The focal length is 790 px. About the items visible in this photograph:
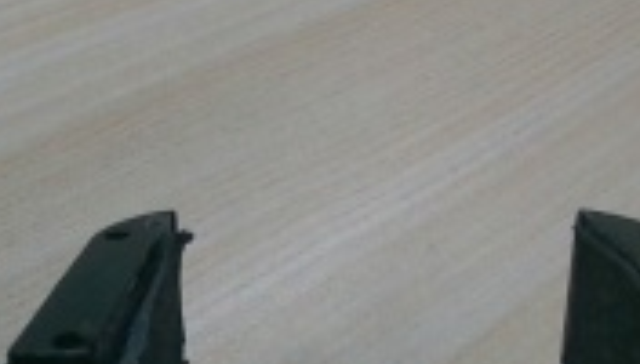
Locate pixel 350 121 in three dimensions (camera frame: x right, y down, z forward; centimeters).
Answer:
(0.7, -1.3, 17.5)

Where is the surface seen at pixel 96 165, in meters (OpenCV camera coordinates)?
(-0.044, -0.003, 0.155)

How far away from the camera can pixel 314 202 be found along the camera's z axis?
161 millimetres

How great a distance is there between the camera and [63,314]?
7.4cm

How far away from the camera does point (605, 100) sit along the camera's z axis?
197mm

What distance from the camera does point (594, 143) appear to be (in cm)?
18.7

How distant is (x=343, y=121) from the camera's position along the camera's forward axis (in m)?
0.17

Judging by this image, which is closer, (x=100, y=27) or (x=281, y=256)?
(x=281, y=256)

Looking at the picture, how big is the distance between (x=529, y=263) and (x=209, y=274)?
0.217 ft

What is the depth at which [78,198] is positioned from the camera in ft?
0.49

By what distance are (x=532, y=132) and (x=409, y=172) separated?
3.5 centimetres

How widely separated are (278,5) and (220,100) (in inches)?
1.33

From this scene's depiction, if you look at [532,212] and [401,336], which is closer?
[401,336]

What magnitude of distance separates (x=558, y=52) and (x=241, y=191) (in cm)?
9.5

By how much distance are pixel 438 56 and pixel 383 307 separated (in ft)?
0.23

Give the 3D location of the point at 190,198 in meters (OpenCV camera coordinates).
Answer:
(-0.025, 0.003, 0.155)

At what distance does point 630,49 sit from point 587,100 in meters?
0.03

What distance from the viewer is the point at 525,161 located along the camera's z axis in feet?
0.59

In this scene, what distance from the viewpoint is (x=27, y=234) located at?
0.14 m

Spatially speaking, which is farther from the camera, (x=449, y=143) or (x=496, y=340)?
(x=449, y=143)

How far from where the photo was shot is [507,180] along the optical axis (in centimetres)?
17.5
